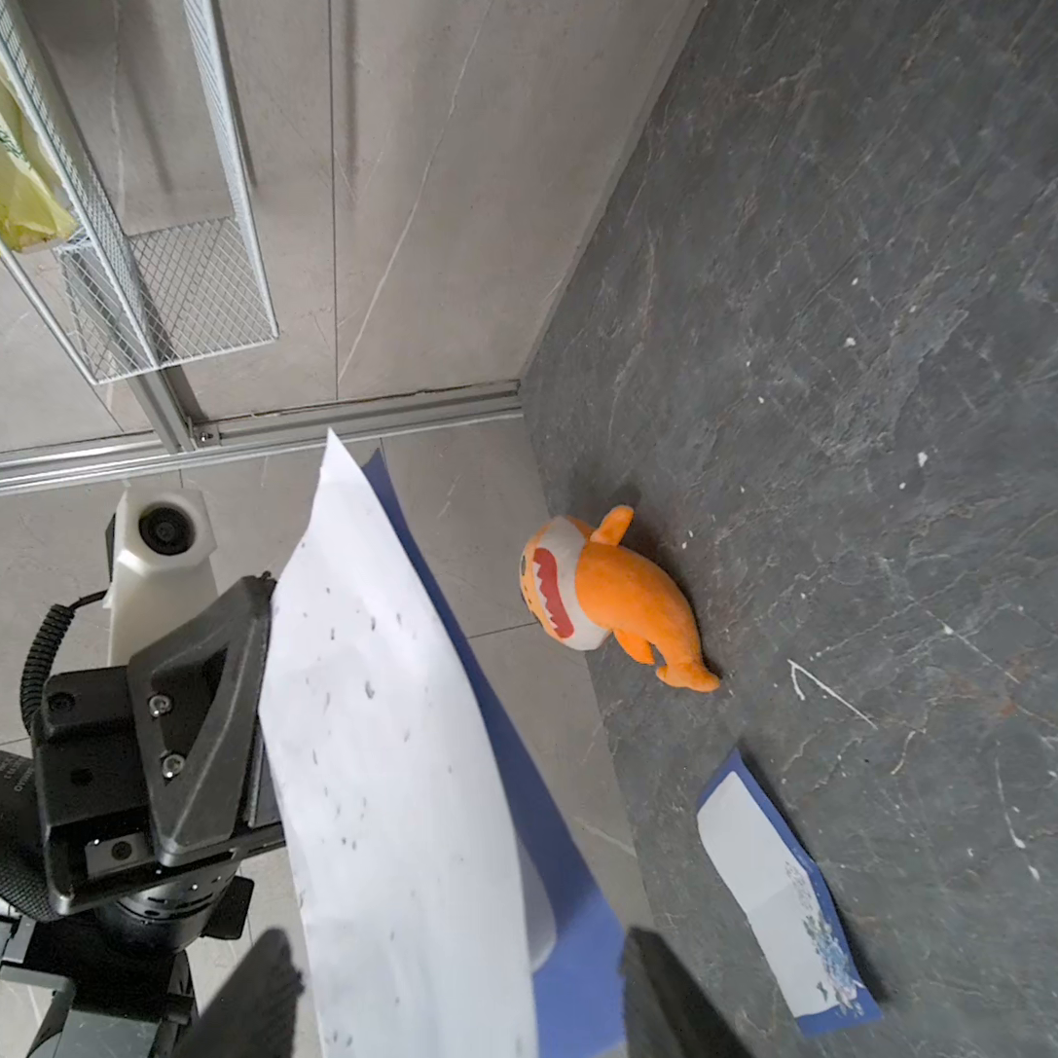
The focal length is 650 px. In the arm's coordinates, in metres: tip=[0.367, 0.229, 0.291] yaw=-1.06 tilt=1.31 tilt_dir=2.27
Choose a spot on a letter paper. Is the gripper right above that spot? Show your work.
Letter paper: at (385, 770)
Spot straight below the gripper: (518, 944)
Offset right in the image ≈ -0.041 m
Offset up in the image ≈ -0.007 m, ignoring height (the point only appears above the landing spot because of the viewpoint)
Image right, in the arm's axes = (cos(yaw), sin(yaw)) = (cos(-1.06), sin(-1.06)) = (0.489, -0.872)
Image up, in the arm's axes = (-sin(yaw), cos(yaw)) = (0.872, 0.489)
Move = offset right · image right + offset up · image up = -0.041 · (0.489, -0.872) + (-0.007) · (0.872, 0.489) = (-0.026, 0.032) m
Target = tip + move = (0.367, 0.229) + (-0.026, 0.032) = (0.341, 0.261) m
Length of the move = √((-0.026)² + 0.032²) = 0.041 m
Lined up (within 0.02 m)? 0.041 ≥ 0.02, so no
